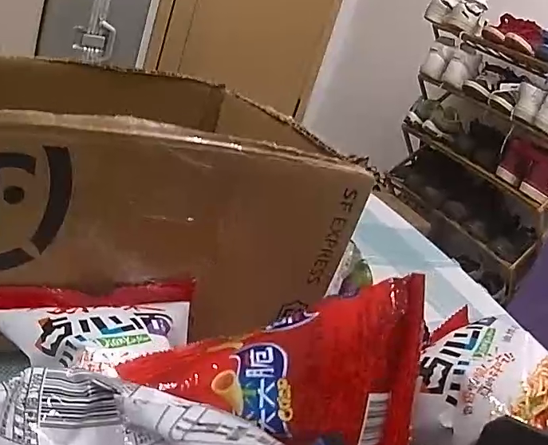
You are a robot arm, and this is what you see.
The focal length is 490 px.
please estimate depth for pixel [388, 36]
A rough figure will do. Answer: 2.6 m
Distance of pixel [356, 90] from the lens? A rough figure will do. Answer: 2.8 m
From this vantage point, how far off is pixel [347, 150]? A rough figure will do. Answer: 2.8 m
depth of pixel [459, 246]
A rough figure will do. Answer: 1.9 m
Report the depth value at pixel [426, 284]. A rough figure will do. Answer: 0.5 m
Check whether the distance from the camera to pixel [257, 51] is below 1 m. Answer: No
